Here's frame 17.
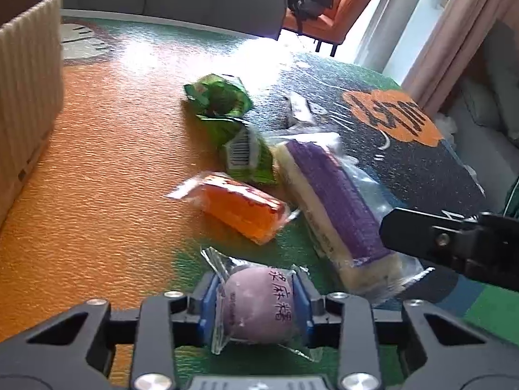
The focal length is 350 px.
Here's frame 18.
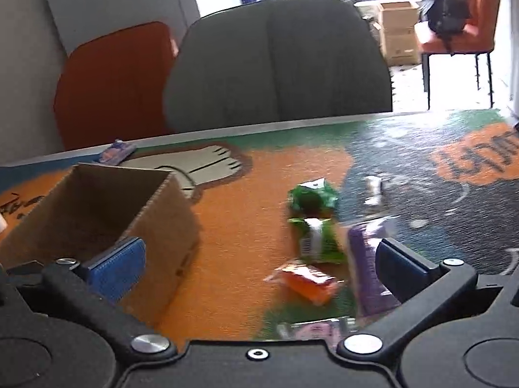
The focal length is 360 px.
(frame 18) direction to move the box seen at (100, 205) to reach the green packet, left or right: right
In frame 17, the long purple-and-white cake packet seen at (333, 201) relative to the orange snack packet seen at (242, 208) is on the right.
